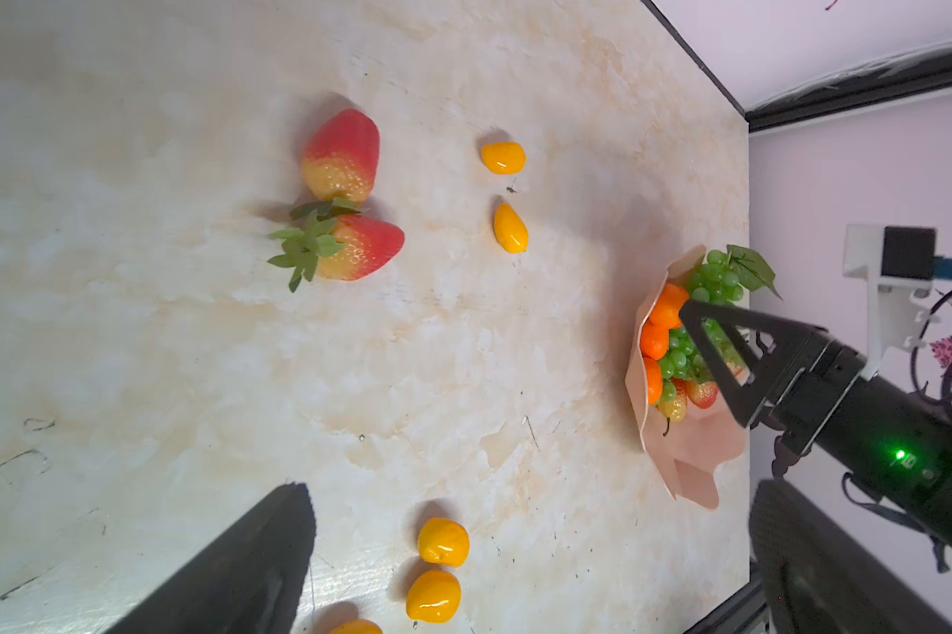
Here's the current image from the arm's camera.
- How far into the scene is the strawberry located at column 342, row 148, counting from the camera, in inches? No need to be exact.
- 10 in
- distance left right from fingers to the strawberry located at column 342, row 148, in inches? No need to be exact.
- 4 in to the left
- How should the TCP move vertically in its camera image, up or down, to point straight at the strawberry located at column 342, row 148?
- up
